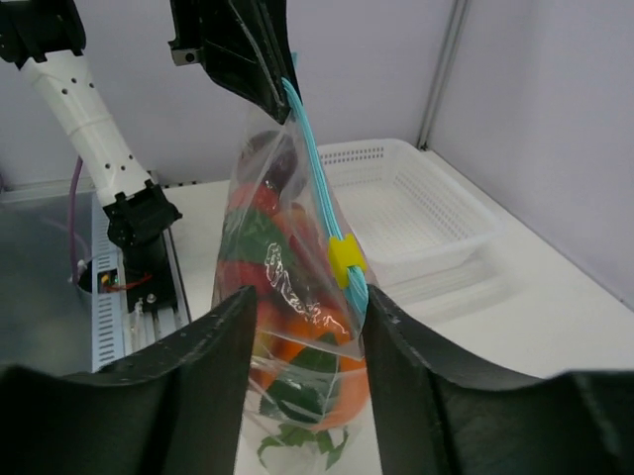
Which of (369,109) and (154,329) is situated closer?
(154,329)

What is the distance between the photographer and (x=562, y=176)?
0.761 metres

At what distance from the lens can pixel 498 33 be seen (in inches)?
32.66

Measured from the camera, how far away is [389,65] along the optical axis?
936 millimetres

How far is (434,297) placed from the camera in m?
0.649

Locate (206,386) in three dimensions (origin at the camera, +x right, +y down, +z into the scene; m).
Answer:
(-0.023, 0.031, 0.082)

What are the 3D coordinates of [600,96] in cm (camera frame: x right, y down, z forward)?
(49.4, -25.1, 66.7)

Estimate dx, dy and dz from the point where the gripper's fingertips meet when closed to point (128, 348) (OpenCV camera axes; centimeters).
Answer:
(-25.4, 12.7, 37.7)

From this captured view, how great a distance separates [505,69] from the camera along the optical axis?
2.728 feet

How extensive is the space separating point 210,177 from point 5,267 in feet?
1.451

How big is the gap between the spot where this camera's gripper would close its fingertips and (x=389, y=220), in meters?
0.672

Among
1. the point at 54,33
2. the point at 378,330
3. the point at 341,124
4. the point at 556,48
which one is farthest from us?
the point at 341,124

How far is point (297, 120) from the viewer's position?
21.2 centimetres

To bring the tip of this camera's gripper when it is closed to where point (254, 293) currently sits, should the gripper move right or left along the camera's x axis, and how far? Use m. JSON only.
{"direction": "left", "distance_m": 0.020}

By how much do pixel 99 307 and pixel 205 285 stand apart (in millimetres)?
156

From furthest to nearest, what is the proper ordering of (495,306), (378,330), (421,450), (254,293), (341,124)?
(341,124)
(495,306)
(254,293)
(378,330)
(421,450)

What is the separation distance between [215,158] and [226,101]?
13.8 centimetres

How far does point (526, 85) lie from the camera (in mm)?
792

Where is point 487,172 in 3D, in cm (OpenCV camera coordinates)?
(41.3, -16.5, 93.3)

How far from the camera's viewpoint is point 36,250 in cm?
65.3

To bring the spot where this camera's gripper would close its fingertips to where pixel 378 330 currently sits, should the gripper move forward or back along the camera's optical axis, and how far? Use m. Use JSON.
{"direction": "back", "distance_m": 0.036}

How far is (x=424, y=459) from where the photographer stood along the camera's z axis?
0.069 metres

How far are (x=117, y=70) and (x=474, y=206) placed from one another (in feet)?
2.306

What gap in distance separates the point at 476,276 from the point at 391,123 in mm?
524

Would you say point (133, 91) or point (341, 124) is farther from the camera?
point (341, 124)

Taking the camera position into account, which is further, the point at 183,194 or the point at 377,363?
the point at 183,194
